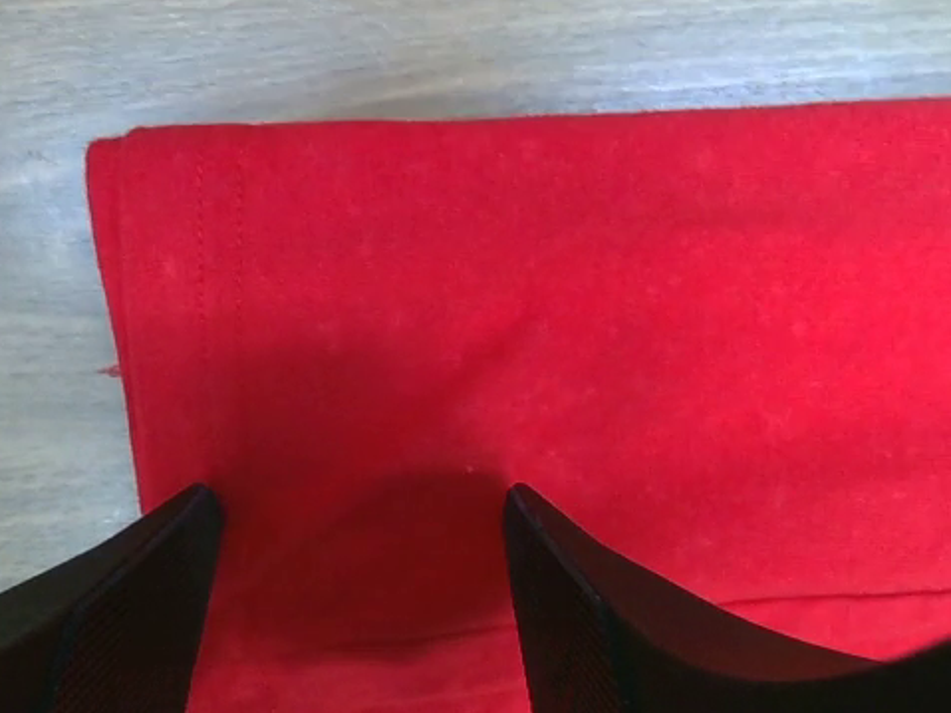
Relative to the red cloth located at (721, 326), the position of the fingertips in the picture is lower.
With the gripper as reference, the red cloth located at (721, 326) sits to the right.
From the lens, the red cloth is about 14.4 cm away.
